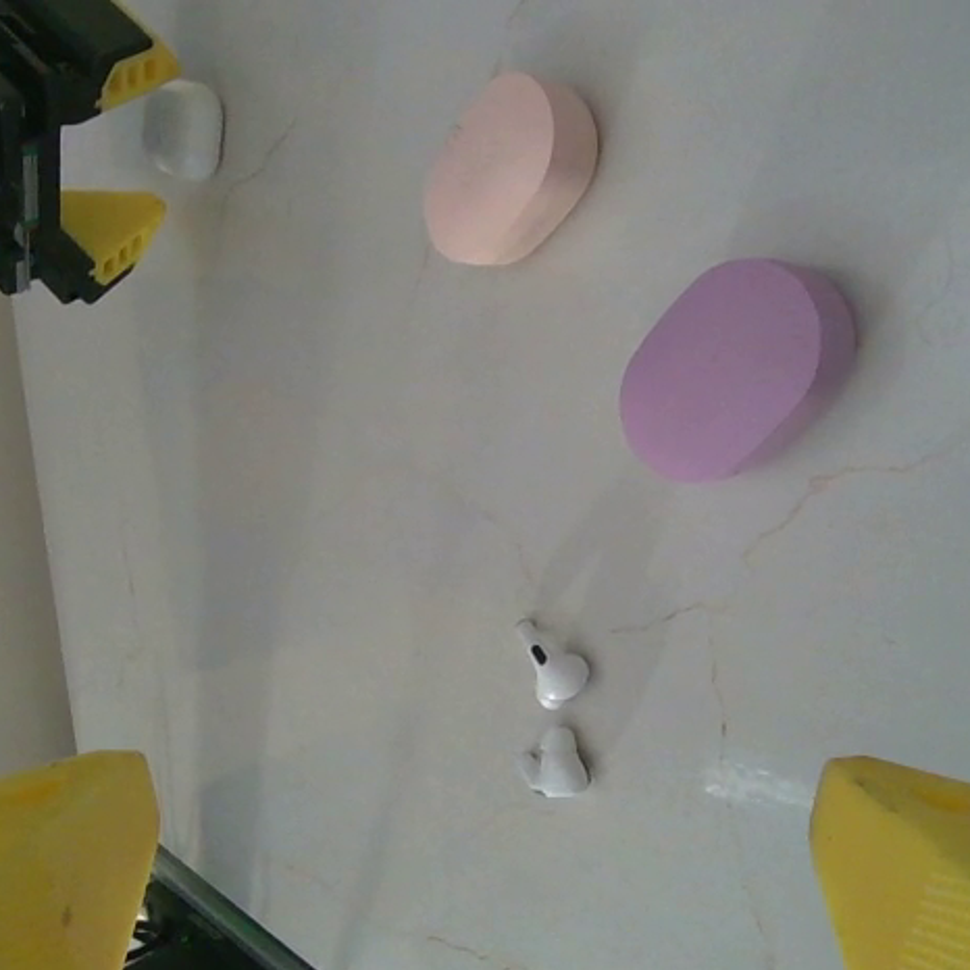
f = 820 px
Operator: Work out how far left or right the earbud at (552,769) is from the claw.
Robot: right: 2.3 centimetres
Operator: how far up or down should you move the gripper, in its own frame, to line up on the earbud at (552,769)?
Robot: down: 12.6 centimetres
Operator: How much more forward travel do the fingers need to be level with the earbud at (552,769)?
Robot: 13.0 centimetres
